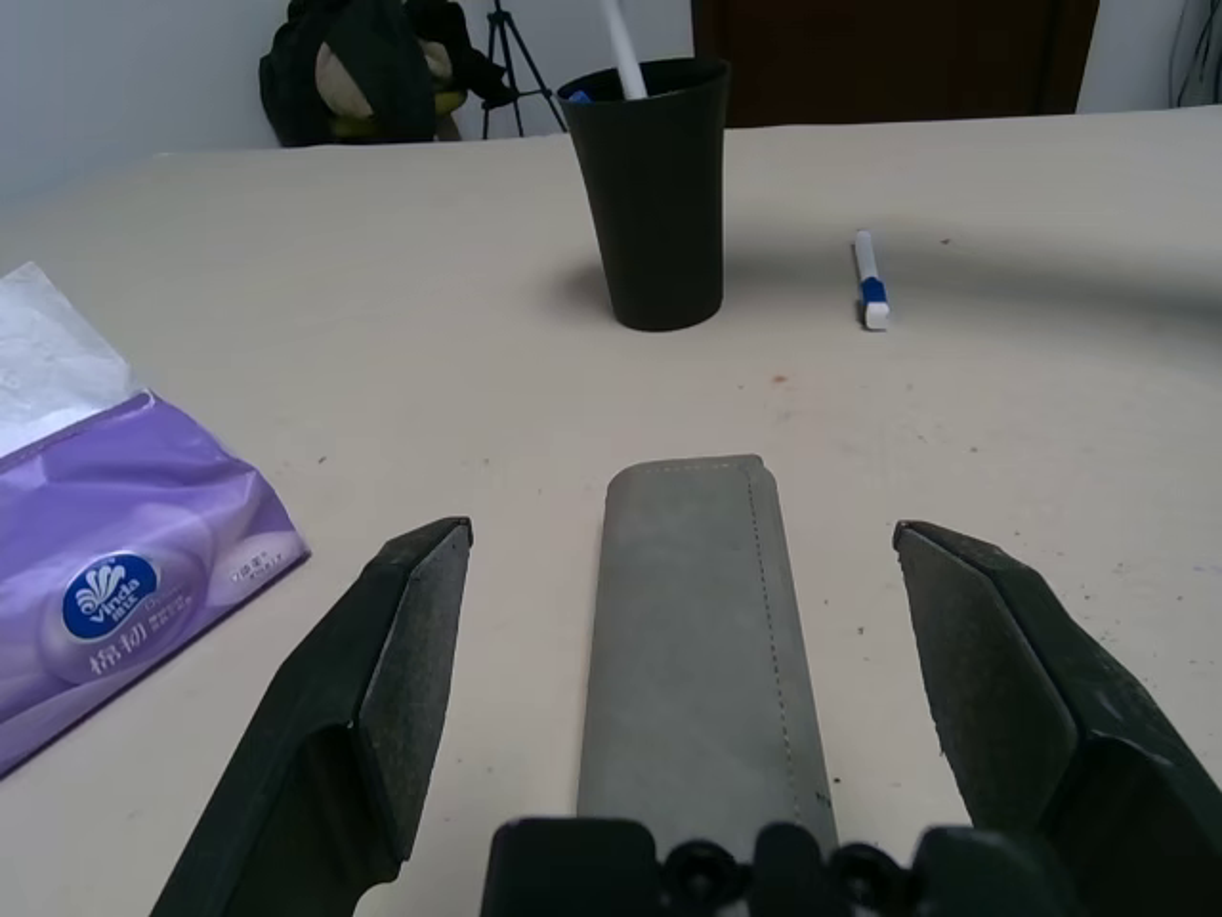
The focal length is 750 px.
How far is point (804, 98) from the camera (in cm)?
206.7
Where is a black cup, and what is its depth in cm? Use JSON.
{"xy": [646, 151], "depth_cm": 32.4}
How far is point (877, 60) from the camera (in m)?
1.956
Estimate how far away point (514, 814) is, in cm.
19.2
